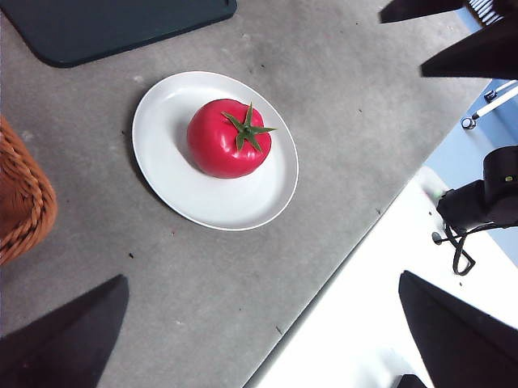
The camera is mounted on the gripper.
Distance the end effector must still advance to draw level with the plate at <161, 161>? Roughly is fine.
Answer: roughly 0.25 m
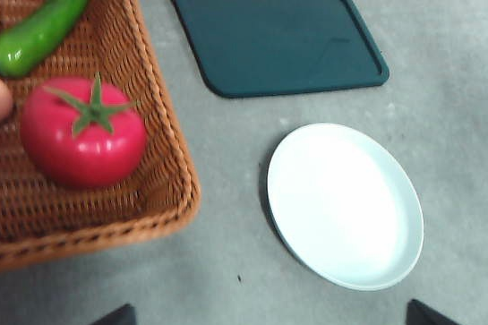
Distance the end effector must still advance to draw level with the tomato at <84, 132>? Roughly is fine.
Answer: roughly 0.17 m
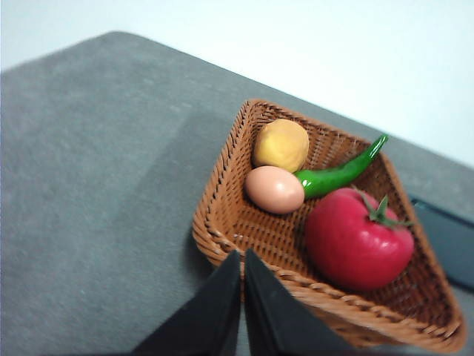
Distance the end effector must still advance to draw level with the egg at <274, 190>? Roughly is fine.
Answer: roughly 0.18 m
